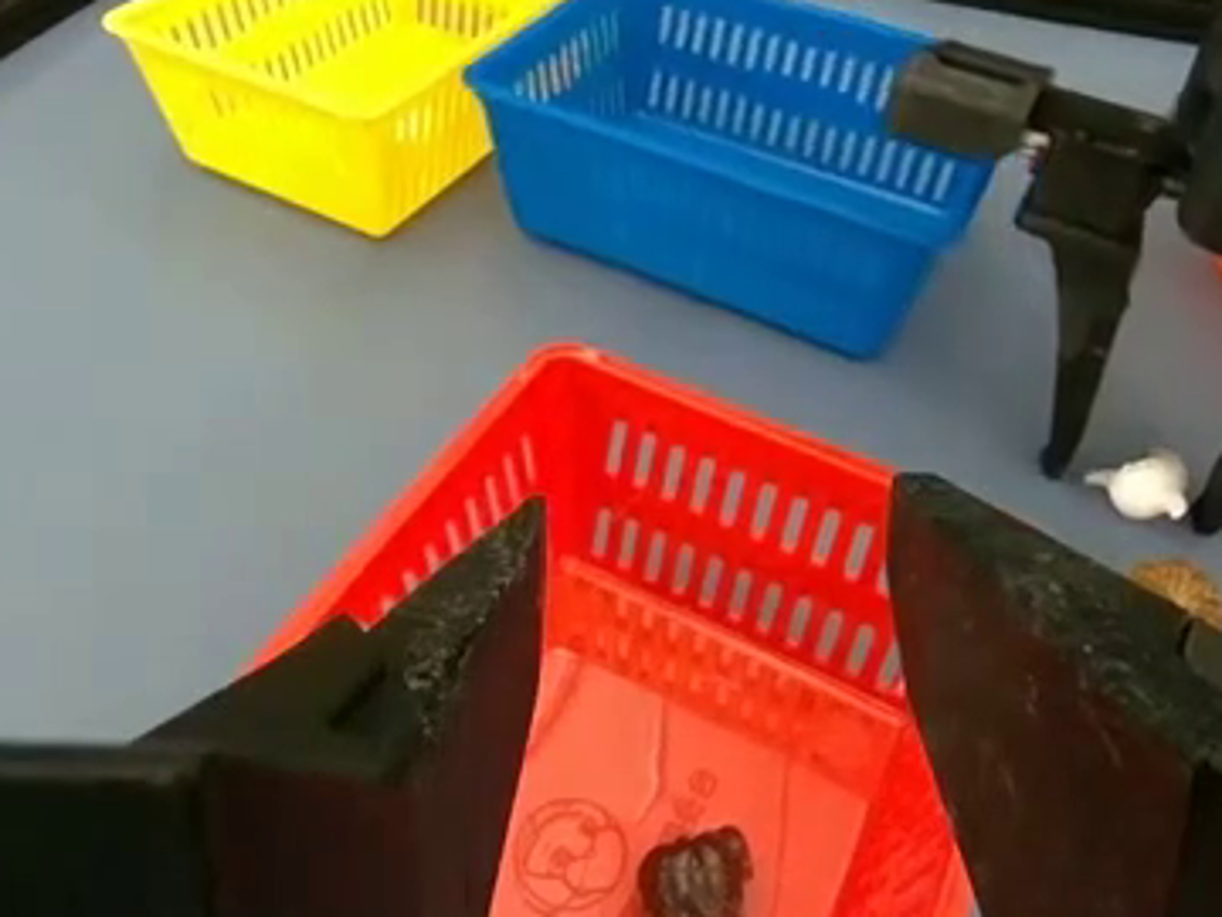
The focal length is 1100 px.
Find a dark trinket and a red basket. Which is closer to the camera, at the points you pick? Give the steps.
Dark trinket: pixel (690, 877), depth ≈ 20.7 cm
Red basket: pixel (663, 528), depth ≈ 24.7 cm
Depths: 20.7 < 24.7
Closer to the camera: dark trinket
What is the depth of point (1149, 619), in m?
0.071
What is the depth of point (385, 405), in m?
0.306
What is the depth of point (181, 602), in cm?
25.5
